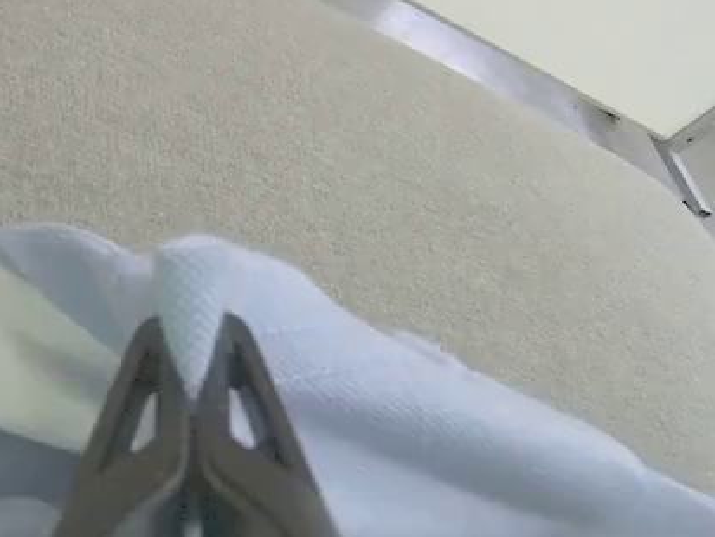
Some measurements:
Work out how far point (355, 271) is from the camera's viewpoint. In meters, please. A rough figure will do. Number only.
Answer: 0.38
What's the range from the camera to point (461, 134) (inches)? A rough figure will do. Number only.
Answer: 21
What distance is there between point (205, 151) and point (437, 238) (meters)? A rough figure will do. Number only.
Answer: 0.14
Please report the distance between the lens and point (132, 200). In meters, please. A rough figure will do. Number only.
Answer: 0.30
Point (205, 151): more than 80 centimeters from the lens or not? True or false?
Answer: False
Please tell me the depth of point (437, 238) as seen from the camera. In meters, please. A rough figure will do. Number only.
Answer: 0.44
